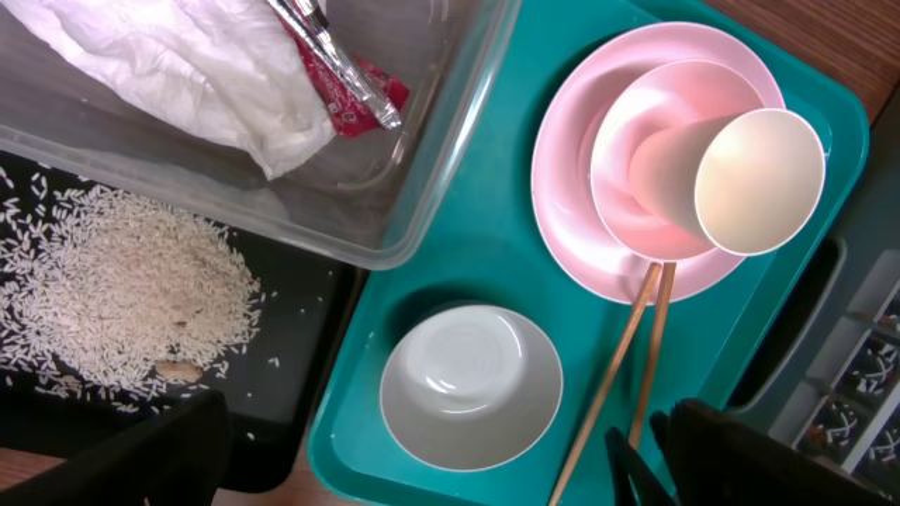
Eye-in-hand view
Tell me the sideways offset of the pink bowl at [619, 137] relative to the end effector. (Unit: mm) 114 mm right
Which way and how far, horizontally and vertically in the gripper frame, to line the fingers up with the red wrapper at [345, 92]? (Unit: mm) 61 mm left, 41 mm up
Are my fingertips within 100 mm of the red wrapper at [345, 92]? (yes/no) no
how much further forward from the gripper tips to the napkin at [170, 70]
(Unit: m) about 0.182 m
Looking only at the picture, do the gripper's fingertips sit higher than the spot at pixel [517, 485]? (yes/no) yes
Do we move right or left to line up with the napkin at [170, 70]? left
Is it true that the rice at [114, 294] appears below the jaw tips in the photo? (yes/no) no
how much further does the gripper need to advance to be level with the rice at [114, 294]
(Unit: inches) about 7.1 in
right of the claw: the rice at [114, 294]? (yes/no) no
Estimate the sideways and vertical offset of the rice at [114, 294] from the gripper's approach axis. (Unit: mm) 218 mm left, 80 mm down
